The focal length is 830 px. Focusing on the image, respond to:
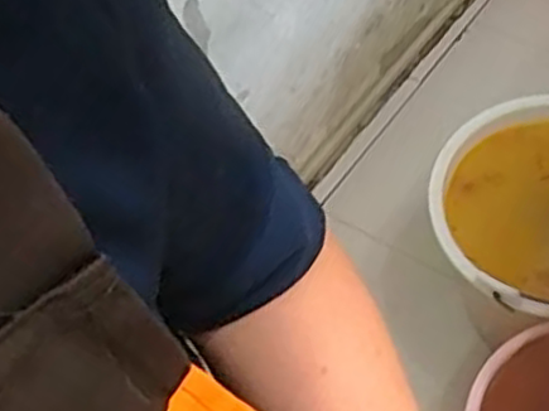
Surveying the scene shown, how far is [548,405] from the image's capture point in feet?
3.731

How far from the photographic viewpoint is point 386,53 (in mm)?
1686

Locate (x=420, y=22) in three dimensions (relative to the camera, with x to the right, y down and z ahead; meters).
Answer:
(0.319, -0.401, 1.757)

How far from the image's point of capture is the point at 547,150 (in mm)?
1269

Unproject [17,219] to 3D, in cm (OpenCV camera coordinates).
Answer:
(-5.2, 0.2, 18.8)

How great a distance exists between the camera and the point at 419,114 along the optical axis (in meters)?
1.884

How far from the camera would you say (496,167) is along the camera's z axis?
127.8cm

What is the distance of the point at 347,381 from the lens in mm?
373

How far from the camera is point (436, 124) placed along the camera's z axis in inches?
73.84

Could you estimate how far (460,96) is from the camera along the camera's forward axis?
185.3 centimetres

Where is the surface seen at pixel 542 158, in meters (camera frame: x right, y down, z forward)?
(0.423, -0.073, 1.259)

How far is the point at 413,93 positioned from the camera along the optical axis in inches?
74.28
